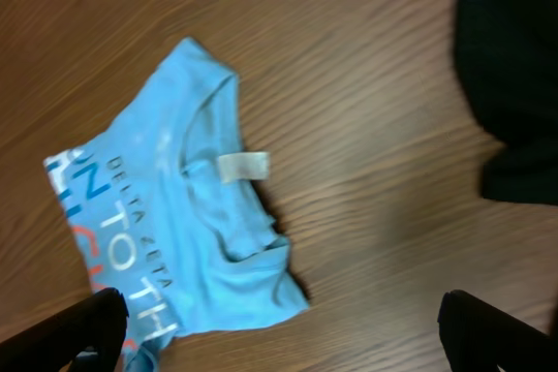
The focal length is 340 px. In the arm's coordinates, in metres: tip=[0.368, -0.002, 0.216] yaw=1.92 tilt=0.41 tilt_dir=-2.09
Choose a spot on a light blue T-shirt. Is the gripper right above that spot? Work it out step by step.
Light blue T-shirt: at (180, 244)
Going straight down, the gripper lands at: (349, 194)
Offset right in the picture ~ -0.159 m
Offset up in the picture ~ -0.052 m
Picture right, in the arm's axes = (cos(yaw), sin(yaw)) = (cos(1.92), sin(1.92)) = (-0.342, 0.940)
Picture up, in the arm's axes = (-sin(yaw), cos(yaw)) = (-0.940, -0.342)
Move = offset right * picture right + offset up * picture up = -0.159 * (-0.342, 0.940) + (-0.052) * (-0.940, -0.342) = (0.103, -0.132) m
Target = tip + move = (0.368, -0.002) + (0.103, -0.132) = (0.471, -0.134) m
Length of the move = sqrt(0.103**2 + (-0.132)**2) = 0.167 m
Lined up (within 0.02 m)? 0.167 >= 0.02, so no
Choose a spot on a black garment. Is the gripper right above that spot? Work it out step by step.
Black garment: at (536, 44)
Going straight down, the gripper lands at: (349, 194)
Offset right in the picture ~ 0.135 m
Offset up in the picture ~ 0.121 m
Picture right, in the arm's axes = (cos(yaw), sin(yaw)) = (cos(1.92), sin(1.92)) = (-0.342, 0.940)
Picture up, in the arm's axes = (-sin(yaw), cos(yaw)) = (-0.940, -0.342)
Move = offset right * picture right + offset up * picture up = 0.135 * (-0.342, 0.940) + 0.121 * (-0.940, -0.342) = (-0.160, 0.086) m
Target = tip + move = (0.368, -0.002) + (-0.160, 0.086) = (0.208, 0.084) m
Length of the move = sqrt((-0.160)**2 + 0.086**2) = 0.182 m
Lined up (within 0.02 m)? 0.182 >= 0.02, so no
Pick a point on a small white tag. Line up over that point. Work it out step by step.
Small white tag: at (242, 165)
Going straight down, the gripper lands at: (349, 194)
Offset right in the picture ~ -0.100 m
Offset up in the picture ~ 0.026 m
Picture right, in the arm's axes = (cos(yaw), sin(yaw)) = (cos(1.92), sin(1.92)) = (-0.342, 0.940)
Picture up, in the arm's axes = (-sin(yaw), cos(yaw)) = (-0.940, -0.342)
Move = offset right * picture right + offset up * picture up = -0.100 * (-0.342, 0.940) + 0.026 * (-0.940, -0.342) = (0.010, -0.103) m
Target = tip + move = (0.368, -0.002) + (0.010, -0.103) = (0.378, -0.105) m
Length of the move = sqrt(0.010**2 + (-0.103)**2) = 0.103 m
Already lined up (within 0.02 m)? 0.103 >= 0.02, so no
